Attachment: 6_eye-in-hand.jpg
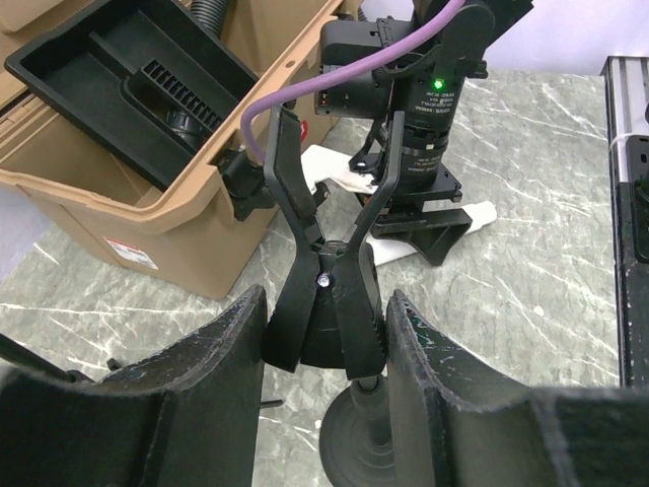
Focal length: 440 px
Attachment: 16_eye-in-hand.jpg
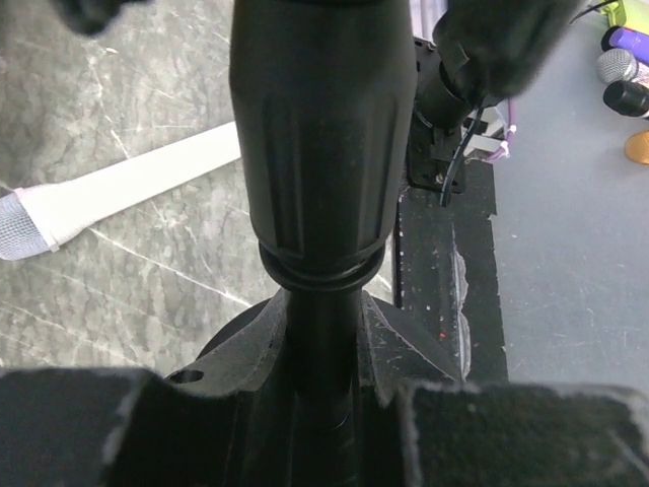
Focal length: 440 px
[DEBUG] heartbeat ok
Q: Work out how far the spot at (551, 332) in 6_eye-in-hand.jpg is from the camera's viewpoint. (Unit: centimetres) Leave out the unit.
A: 41.5
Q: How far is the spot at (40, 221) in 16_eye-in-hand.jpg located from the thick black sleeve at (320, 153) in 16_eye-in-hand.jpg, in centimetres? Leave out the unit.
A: 30.6
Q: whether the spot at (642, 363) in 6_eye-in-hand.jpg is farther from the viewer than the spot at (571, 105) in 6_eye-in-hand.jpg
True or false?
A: false
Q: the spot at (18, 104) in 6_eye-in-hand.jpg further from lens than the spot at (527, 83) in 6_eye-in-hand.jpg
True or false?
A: false
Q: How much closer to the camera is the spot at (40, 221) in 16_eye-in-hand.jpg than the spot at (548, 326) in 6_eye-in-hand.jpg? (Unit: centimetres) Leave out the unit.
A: 11.3
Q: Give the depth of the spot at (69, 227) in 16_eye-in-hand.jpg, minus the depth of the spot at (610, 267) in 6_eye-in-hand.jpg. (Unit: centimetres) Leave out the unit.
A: -12.2
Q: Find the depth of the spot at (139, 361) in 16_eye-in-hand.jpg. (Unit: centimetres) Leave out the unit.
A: 33.9
